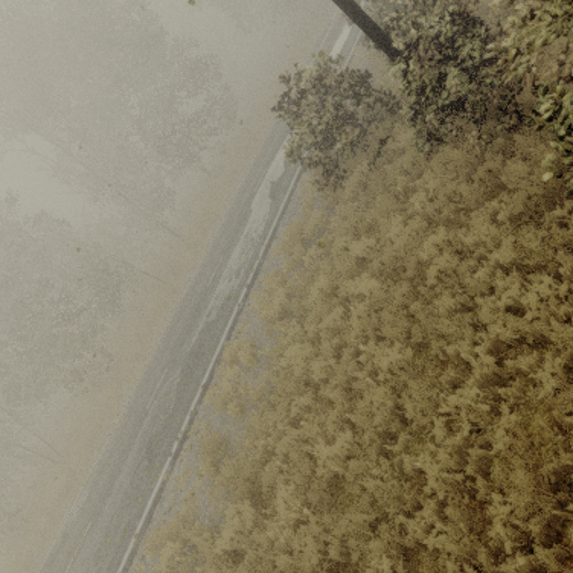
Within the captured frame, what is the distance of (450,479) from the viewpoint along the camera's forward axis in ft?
18.4

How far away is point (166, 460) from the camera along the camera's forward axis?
1268 centimetres

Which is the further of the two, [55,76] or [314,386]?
[55,76]

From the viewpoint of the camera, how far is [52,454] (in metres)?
25.2

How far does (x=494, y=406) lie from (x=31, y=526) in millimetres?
20884

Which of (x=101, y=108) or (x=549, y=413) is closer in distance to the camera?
(x=549, y=413)

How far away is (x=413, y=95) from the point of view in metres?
8.61

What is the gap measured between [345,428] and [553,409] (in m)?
3.33

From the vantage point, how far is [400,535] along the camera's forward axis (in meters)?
6.17

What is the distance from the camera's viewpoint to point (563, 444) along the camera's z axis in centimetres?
513

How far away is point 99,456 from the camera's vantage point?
18.2 metres

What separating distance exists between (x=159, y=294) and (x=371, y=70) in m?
15.8

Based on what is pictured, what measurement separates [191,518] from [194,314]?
858 cm

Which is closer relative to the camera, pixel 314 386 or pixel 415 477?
pixel 415 477

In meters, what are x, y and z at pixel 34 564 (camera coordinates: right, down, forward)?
(-9.14, 10.04, 18.05)

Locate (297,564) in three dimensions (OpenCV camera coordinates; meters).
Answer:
(0.15, 3.66, 6.59)

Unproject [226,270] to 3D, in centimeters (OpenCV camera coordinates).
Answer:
(-219, -61, 1772)

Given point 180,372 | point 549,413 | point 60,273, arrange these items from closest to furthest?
1. point 549,413
2. point 180,372
3. point 60,273

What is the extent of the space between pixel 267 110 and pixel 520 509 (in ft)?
98.4

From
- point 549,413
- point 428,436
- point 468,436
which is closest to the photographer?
point 549,413

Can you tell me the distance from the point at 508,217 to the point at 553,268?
5.04 ft

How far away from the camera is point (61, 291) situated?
25.8 metres

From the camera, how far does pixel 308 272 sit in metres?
11.9
